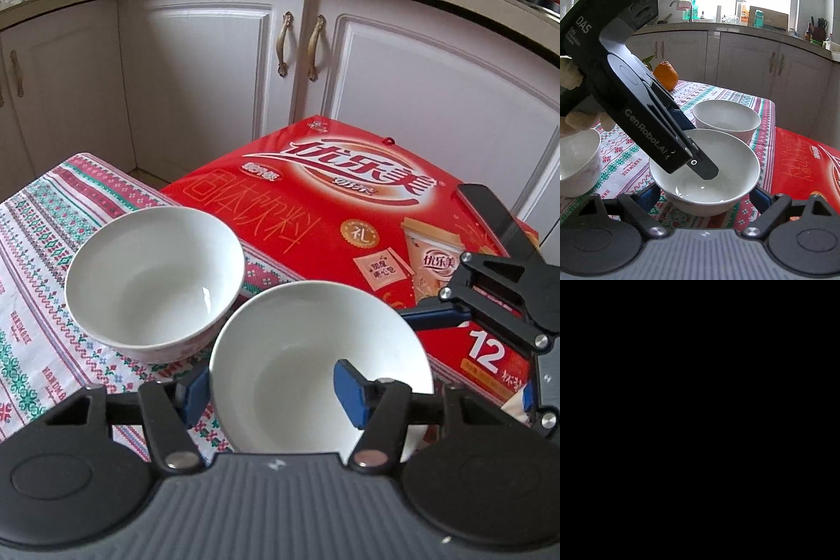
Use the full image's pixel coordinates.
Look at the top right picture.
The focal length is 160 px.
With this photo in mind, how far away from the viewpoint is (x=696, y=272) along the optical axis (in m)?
0.035

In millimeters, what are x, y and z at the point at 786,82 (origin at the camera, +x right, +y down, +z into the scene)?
(549, -373, 875)

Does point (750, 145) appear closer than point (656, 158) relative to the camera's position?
No

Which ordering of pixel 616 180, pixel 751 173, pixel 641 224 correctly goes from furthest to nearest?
pixel 616 180 → pixel 751 173 → pixel 641 224

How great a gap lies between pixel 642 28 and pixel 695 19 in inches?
21.92

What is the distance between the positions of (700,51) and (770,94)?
549mm

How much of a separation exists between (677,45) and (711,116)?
96.2 centimetres

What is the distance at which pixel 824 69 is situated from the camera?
70.7cm

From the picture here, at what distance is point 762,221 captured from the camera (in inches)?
2.39

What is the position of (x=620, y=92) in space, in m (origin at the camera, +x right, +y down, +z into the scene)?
(-0.041, -0.025, 0.073)

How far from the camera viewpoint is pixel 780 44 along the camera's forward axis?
75.8cm

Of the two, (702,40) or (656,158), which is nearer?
(656,158)

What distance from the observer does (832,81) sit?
0.675m

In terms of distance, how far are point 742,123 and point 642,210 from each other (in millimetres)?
236

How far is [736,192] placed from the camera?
0.150m

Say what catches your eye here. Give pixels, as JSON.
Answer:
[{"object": "window", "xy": [771, 3]}]

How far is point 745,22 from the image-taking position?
3.547 ft

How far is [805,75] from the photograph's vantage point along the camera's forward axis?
792 millimetres
